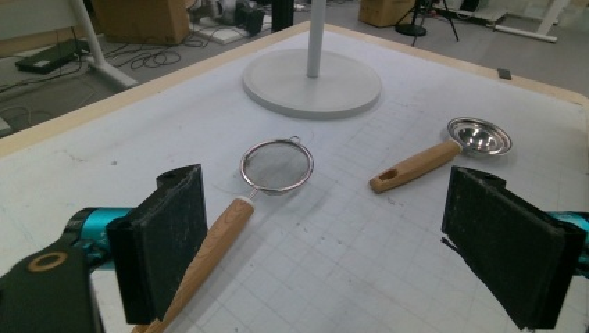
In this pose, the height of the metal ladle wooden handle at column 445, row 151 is 2.0 cm.
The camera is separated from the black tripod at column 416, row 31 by 260.8 cm.
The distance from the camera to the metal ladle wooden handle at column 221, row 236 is 22.4 cm.
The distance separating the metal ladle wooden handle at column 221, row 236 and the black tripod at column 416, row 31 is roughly 290.6 cm.
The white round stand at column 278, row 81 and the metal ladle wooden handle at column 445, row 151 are 24.3 cm apart.
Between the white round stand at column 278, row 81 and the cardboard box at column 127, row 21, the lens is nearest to the white round stand.
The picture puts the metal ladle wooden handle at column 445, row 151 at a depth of 32.2 cm.
